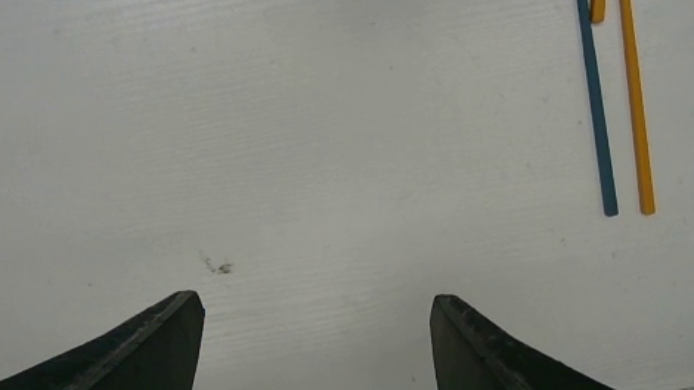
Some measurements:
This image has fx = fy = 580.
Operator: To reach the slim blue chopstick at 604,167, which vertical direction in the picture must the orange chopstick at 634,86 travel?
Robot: Down.
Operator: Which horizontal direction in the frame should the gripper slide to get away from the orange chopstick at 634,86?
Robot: Left.
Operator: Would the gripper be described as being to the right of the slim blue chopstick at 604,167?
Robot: No.
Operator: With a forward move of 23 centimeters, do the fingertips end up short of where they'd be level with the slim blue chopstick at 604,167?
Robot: No.
